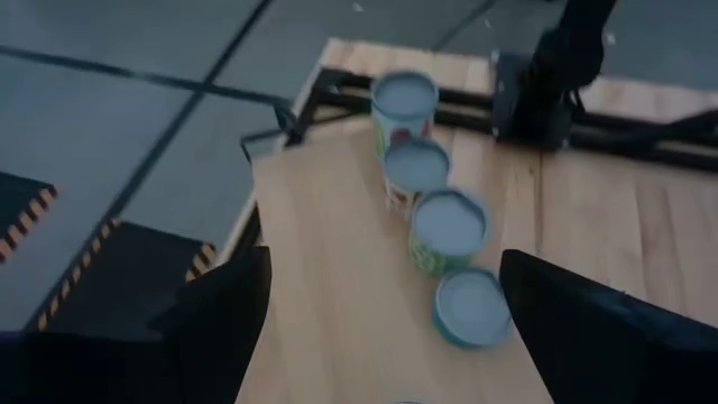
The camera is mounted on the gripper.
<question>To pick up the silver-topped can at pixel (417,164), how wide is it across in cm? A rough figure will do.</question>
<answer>7 centimetres</answer>
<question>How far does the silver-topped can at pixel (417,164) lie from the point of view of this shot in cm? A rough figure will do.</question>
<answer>34 centimetres</answer>
